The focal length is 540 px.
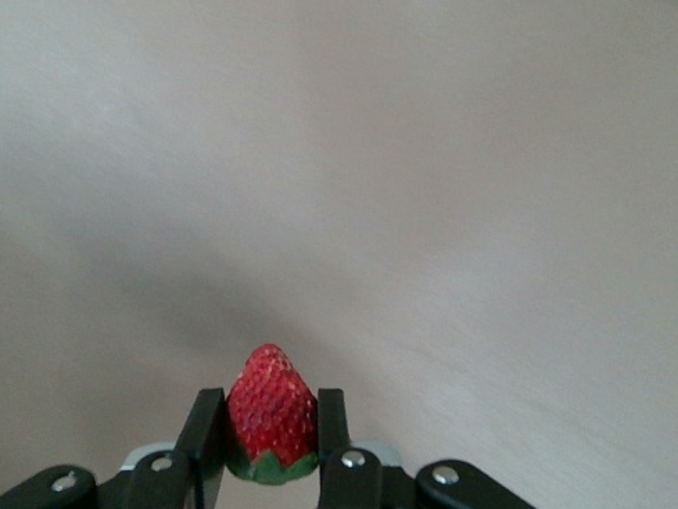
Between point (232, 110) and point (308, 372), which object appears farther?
point (232, 110)

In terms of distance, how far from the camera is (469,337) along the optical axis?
0.256m

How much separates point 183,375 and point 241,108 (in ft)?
0.450

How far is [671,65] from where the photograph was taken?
27.6 centimetres

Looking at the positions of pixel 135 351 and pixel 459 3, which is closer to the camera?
pixel 135 351

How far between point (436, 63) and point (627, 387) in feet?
0.591

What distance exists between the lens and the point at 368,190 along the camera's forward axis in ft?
0.878

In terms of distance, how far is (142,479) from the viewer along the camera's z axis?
113 mm

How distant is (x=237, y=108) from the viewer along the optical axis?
275mm

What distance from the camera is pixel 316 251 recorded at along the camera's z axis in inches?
10.36

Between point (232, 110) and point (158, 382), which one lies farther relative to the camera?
point (232, 110)

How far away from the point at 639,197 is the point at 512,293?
0.259ft

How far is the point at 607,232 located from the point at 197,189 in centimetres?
20.2

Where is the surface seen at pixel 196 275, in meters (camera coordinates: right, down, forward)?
(-0.071, 0.010, 0.262)

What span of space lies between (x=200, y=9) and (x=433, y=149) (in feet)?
0.488

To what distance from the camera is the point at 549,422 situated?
249 millimetres

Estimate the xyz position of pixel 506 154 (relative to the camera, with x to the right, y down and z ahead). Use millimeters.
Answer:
(83, -50, 270)

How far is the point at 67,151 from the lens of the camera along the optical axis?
273mm

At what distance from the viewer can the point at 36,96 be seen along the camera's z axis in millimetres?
278

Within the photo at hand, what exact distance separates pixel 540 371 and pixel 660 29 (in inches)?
7.35

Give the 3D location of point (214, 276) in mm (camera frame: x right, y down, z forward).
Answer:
(-62, 11, 262)
